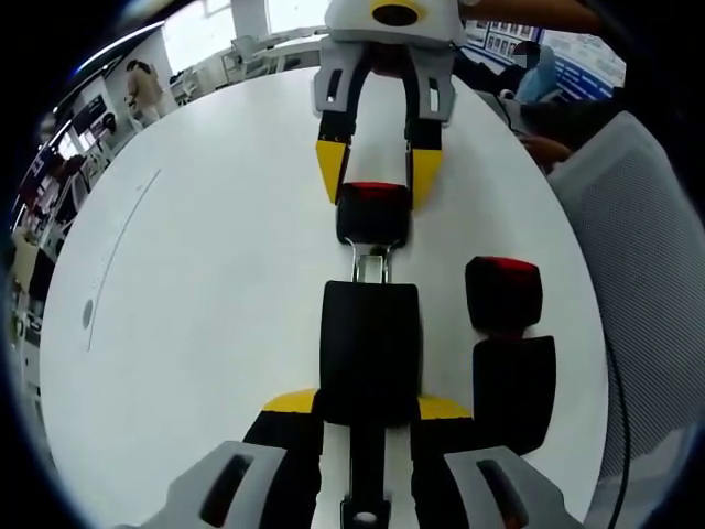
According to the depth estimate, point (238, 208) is 193 mm from the camera.
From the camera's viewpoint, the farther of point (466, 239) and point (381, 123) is point (381, 123).
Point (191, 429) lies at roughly 115 mm from the camera.
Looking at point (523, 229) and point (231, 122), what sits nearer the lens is point (523, 229).
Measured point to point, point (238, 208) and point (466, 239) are 208 mm apart.
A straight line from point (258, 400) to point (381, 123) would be 318 mm long.
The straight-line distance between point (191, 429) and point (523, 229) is 339 mm.
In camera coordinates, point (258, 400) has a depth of 129 mm.
